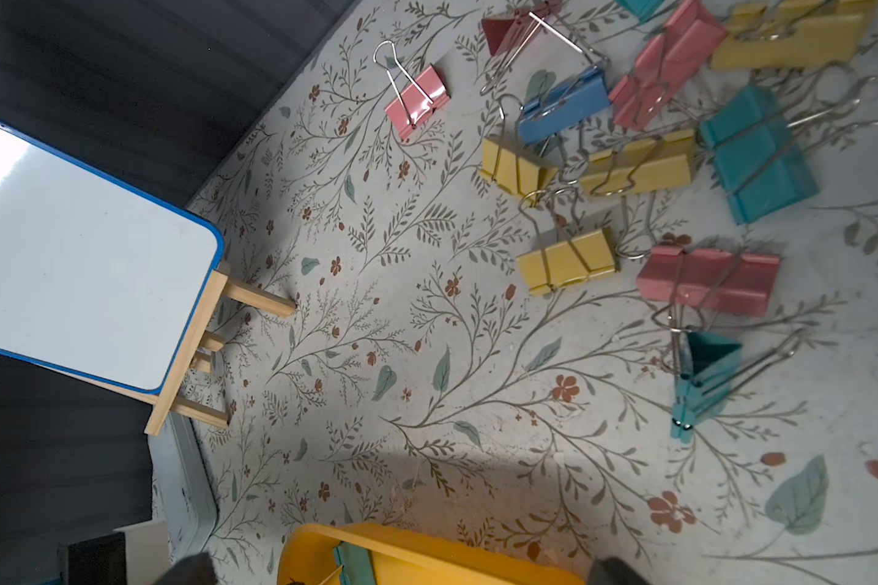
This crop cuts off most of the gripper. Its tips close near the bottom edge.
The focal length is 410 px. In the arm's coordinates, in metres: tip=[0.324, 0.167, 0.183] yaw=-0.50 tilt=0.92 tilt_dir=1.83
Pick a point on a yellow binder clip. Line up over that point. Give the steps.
Yellow binder clip: pixel (579, 260)
Going straight down, the gripper lands at: (622, 487)
Gap right in the image: about -0.010 m
Gap up in the image: about 0.116 m
Image right, in the arm's axes = (cos(yaw), sin(yaw)) = (cos(-0.50), sin(-0.50)) = (0.878, -0.479)
Image up, in the arm's axes = (-sin(yaw), cos(yaw)) = (0.479, 0.878)
Move = gap right * image right + gap up * image up = -0.010 * (0.878, -0.479) + 0.116 * (0.479, 0.878) = (0.047, 0.107) m
Goal = tip + move = (0.324, 0.167) + (0.047, 0.107) = (0.371, 0.274) m
Distance to move = sqrt(0.047^2 + 0.107^2) = 0.117 m
Already lined up (within 0.02 m)? 0.117 >= 0.02, so no
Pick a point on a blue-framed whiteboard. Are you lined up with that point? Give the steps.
Blue-framed whiteboard: pixel (0, 248)
Going straight down, the gripper lands at: (622, 487)
Gap right in the image: about -0.400 m
Gap up in the image: about 0.159 m
Image right, in the arm's axes = (cos(yaw), sin(yaw)) = (cos(-0.50), sin(-0.50)) = (0.878, -0.479)
Image up, in the arm's axes = (-sin(yaw), cos(yaw)) = (0.479, 0.878)
Move = gap right * image right + gap up * image up = -0.400 * (0.878, -0.479) + 0.159 * (0.479, 0.878) = (-0.275, 0.331) m
Goal = tip + move = (0.324, 0.167) + (-0.275, 0.331) = (0.049, 0.498) m
Distance to move = sqrt((-0.275)^2 + 0.331^2) = 0.430 m
Lined up (within 0.02 m)? 0.430 >= 0.02, so no
